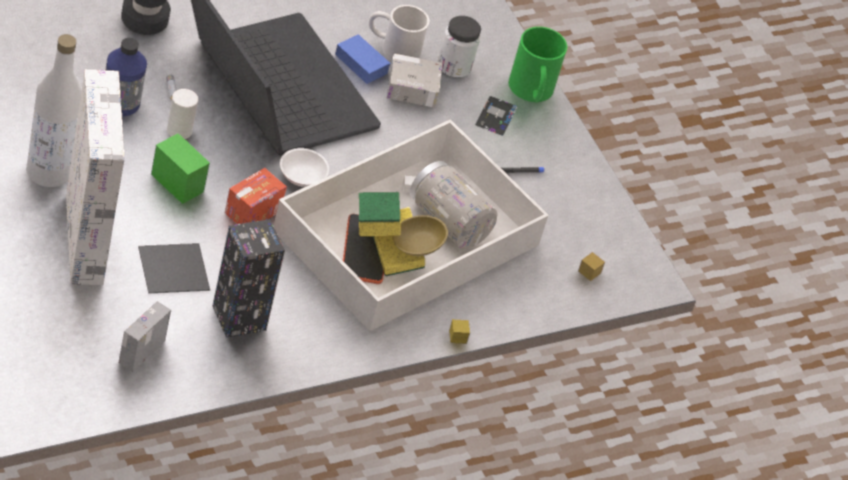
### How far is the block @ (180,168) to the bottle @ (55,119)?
0.8 feet

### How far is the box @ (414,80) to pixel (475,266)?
1.4 feet

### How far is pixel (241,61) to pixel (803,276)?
5.8 feet

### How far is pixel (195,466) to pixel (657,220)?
4.1 feet

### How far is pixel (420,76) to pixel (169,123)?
1.5 feet

